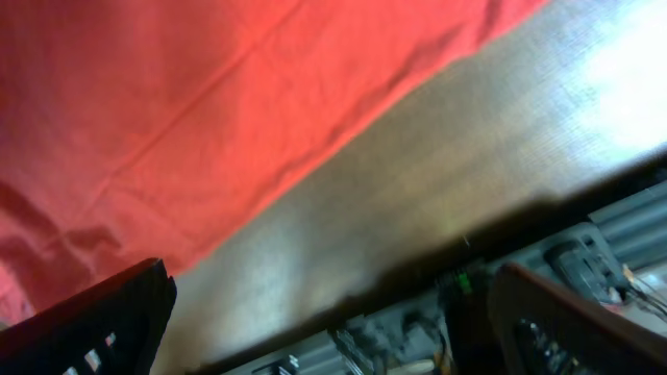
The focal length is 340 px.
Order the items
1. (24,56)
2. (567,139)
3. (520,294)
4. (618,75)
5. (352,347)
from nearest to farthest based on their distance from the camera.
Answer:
1. (520,294)
2. (618,75)
3. (567,139)
4. (24,56)
5. (352,347)

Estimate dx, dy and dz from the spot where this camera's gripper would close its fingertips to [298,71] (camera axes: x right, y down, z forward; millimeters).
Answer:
(-22, -115, 142)

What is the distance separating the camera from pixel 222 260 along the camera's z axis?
0.336m

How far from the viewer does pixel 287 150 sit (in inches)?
10.56

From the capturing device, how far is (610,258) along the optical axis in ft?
0.811

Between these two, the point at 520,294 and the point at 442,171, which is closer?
the point at 520,294

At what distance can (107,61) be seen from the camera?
25.2cm

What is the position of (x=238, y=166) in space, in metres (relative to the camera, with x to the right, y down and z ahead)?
(-0.077, -0.017, 0.281)

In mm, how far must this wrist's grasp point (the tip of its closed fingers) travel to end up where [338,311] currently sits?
273

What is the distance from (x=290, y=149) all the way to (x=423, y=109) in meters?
0.105

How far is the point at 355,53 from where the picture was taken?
226 millimetres

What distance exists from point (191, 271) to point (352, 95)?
247 mm

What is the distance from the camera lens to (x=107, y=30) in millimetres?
240

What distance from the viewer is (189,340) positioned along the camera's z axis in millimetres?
409

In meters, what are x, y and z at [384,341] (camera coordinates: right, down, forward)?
(0.052, 0.150, 0.326)

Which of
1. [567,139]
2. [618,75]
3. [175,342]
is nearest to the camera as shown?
[618,75]

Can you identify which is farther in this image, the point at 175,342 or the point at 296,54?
the point at 175,342

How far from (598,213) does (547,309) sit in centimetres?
22.8

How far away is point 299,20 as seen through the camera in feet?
0.725

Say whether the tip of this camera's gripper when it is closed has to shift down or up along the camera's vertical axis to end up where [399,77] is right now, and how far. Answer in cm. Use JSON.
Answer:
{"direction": "up", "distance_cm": 10.9}

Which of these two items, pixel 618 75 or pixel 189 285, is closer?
pixel 618 75

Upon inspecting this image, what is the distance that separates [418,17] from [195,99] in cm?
16.9

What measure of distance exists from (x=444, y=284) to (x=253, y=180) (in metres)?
0.185

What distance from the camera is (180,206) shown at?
31.0 centimetres

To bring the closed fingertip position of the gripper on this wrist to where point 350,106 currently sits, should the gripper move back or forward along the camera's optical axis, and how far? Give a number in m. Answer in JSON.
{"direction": "forward", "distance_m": 0.150}

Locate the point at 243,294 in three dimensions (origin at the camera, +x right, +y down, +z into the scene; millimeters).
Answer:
(-92, 114, 356)

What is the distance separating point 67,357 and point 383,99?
21.8 centimetres
